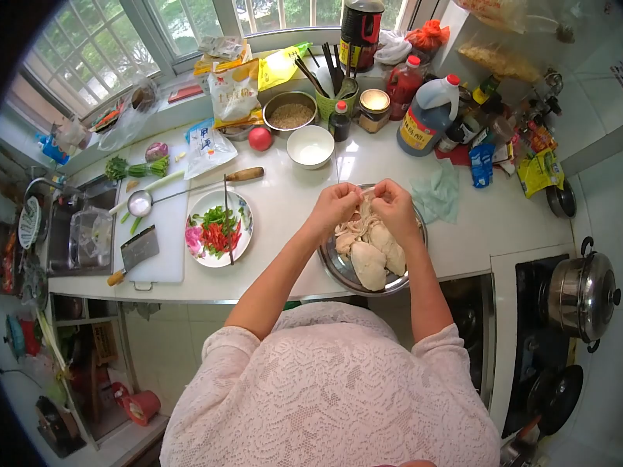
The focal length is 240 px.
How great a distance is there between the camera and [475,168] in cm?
58.2

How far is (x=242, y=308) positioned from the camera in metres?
0.355

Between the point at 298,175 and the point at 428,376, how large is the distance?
0.566 metres

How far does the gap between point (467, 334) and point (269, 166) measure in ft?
4.373

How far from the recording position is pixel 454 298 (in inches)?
43.53

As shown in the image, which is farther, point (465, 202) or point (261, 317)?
point (465, 202)

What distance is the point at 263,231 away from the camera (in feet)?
2.034

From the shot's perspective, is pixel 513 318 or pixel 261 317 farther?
pixel 513 318

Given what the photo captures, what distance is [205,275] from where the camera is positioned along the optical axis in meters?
0.610

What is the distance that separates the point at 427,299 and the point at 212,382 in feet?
1.118

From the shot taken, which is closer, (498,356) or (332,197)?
(332,197)

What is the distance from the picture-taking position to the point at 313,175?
0.648 metres

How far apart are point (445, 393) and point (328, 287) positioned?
1.318ft

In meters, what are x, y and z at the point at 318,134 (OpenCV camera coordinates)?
(0.015, -0.268, 0.609)

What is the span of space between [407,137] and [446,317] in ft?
1.596

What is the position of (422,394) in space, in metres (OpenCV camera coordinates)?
(0.126, 0.192, 0.214)

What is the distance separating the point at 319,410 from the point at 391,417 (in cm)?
7.6

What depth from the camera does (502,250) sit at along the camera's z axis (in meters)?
0.581

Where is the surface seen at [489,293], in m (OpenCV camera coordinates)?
(0.545, 0.181, 0.571)

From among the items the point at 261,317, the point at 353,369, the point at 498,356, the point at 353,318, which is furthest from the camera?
the point at 498,356

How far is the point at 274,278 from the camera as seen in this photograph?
36.7 cm

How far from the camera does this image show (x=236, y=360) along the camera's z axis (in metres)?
0.272

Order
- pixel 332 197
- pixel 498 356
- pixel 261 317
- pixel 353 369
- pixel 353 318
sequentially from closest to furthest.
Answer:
pixel 353 369
pixel 261 317
pixel 332 197
pixel 353 318
pixel 498 356
